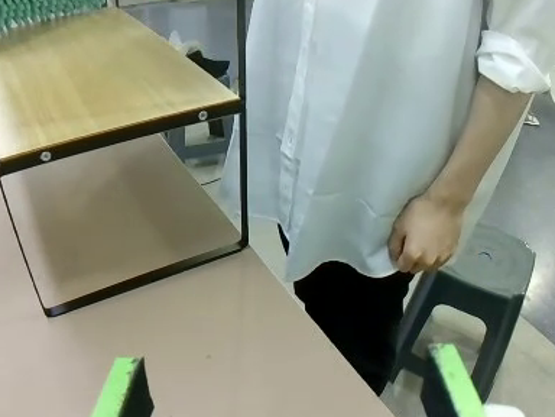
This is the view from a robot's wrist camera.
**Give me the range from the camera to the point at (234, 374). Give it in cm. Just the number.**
40.3

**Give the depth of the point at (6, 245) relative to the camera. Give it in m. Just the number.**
0.515

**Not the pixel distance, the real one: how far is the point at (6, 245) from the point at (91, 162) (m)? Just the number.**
0.183

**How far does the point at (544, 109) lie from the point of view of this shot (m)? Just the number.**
3.111

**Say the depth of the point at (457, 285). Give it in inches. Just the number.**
47.9

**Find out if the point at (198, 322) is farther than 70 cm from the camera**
No

